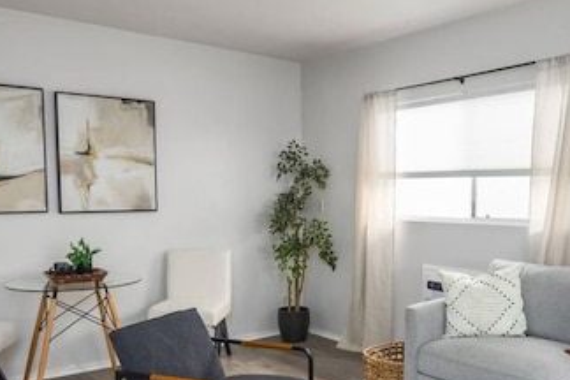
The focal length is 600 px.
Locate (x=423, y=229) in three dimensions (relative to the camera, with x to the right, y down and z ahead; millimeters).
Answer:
(1054, 301, 4462)

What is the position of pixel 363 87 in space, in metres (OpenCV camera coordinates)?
(0.66, -0.84, 4.99)

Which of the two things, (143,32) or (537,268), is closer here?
(537,268)

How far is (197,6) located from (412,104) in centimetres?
167

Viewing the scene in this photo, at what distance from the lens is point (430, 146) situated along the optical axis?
179 inches

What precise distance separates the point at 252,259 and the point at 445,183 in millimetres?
1925

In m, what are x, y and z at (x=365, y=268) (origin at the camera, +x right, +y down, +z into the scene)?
(0.66, 0.64, 4.85)

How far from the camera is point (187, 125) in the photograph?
5105 millimetres

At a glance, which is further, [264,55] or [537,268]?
[264,55]

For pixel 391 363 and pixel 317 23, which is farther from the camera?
pixel 317 23

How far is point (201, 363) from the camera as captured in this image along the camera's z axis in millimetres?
3001

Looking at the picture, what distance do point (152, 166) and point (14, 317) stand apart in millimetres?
1440

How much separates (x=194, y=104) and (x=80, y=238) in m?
1.39

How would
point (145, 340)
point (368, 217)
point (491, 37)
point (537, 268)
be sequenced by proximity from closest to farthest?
point (145, 340), point (537, 268), point (491, 37), point (368, 217)

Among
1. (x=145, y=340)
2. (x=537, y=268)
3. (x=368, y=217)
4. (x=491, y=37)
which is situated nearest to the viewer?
(x=145, y=340)

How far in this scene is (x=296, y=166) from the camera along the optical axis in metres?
5.51

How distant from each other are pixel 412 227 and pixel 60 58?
278cm

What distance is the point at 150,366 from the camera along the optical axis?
2.74 m

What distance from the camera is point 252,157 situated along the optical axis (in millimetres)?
5436

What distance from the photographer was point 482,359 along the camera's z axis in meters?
2.84

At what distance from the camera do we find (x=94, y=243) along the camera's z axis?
15.4ft

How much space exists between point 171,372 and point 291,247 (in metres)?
2.44

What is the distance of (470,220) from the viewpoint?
4.12 meters
